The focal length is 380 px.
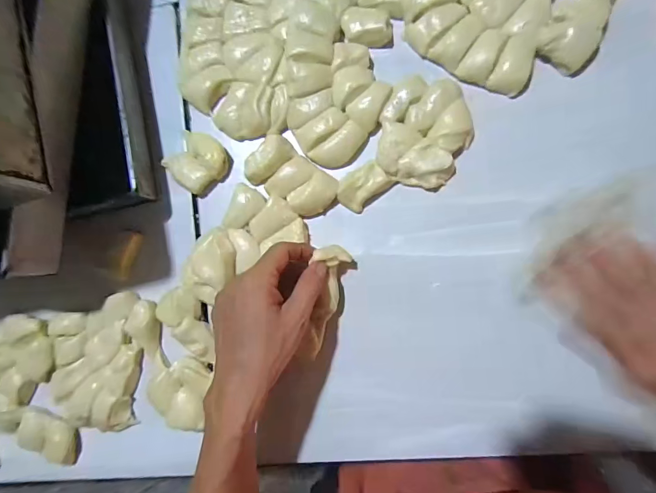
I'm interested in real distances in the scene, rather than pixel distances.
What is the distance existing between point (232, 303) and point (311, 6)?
291mm

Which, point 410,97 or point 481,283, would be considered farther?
point 481,283

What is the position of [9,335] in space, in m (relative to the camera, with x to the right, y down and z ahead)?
(-0.339, 0.095, 0.394)

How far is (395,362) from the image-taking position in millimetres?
451

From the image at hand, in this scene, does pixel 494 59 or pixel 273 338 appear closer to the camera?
pixel 273 338

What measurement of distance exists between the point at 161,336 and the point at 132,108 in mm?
242

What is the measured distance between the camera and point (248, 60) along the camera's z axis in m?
0.383

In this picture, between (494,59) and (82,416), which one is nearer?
(494,59)

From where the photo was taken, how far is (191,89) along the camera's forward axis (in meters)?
0.395

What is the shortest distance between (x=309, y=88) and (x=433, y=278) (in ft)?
0.833

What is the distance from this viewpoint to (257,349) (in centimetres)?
28.3

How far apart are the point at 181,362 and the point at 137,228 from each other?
0.152 m

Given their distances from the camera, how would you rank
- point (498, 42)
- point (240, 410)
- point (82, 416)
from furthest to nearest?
point (82, 416), point (498, 42), point (240, 410)

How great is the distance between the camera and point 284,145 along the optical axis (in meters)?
0.375

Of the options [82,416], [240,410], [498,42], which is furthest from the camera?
[82,416]

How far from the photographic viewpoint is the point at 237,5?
38.8 centimetres

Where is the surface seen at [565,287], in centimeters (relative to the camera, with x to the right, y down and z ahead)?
(20.9, 3.6, 34.4)

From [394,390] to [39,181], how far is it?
0.398 metres

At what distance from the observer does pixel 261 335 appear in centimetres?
28.6

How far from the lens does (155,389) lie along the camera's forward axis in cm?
38.2

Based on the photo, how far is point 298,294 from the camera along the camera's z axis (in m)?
0.319

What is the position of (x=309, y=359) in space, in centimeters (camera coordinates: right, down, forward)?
(-1.8, 10.7, 36.2)

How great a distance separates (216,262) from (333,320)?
12.6 cm
